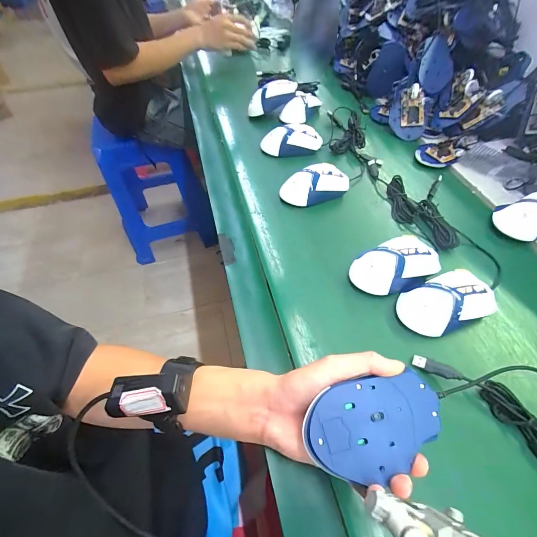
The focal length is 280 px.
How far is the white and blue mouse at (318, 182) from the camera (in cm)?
48.9
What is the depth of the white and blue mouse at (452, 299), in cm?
35.1
